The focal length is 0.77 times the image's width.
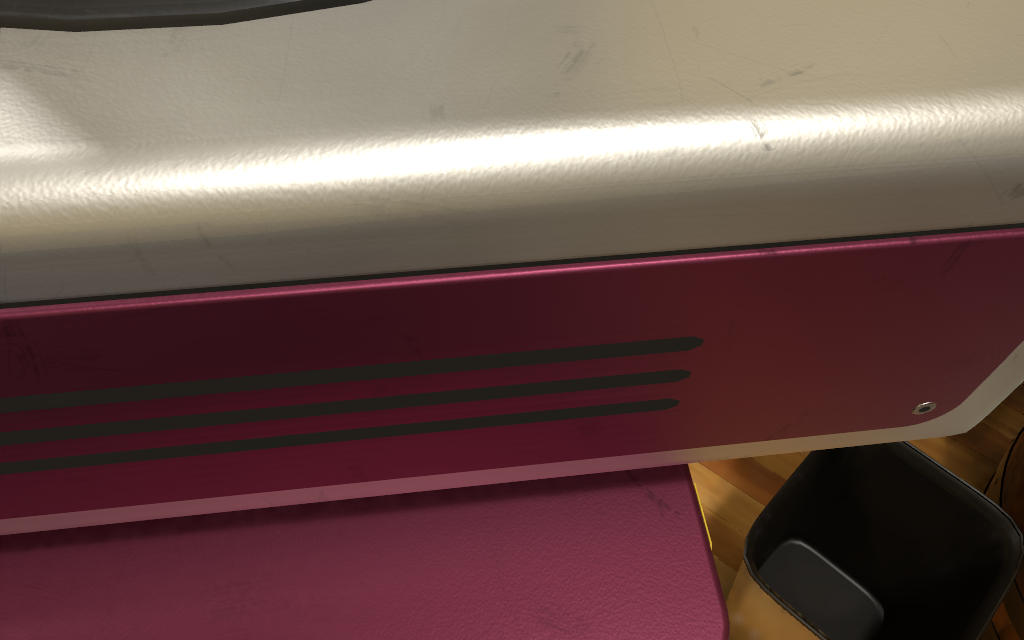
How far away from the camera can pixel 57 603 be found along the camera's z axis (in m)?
0.136

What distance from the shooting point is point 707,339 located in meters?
0.104

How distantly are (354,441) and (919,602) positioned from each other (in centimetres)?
111.1

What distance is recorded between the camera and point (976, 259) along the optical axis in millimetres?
97

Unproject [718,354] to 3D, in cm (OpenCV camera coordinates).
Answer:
(2.8, 0.5, 10.8)

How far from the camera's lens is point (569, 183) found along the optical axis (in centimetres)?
8.1

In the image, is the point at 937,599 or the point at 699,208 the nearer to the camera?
the point at 699,208

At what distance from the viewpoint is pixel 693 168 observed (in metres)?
0.082

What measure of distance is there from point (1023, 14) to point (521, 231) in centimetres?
6.5

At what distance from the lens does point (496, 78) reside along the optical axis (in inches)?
3.32

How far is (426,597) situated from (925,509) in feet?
3.244

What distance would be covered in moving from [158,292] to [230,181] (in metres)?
0.016

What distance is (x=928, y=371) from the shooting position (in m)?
0.119

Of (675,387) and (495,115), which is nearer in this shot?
(495,115)

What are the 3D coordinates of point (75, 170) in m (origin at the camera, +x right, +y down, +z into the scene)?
(-0.042, -0.014, 0.076)

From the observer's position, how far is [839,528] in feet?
3.588

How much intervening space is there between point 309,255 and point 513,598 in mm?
81

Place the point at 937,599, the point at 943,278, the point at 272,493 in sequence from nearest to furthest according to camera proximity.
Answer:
the point at 943,278 → the point at 272,493 → the point at 937,599

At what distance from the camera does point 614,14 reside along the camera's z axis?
9.2cm

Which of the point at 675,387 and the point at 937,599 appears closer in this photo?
the point at 675,387

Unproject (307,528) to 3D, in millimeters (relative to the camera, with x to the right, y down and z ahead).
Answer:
(-37, 38, 145)

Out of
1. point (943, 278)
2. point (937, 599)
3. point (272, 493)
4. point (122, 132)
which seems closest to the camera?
point (122, 132)
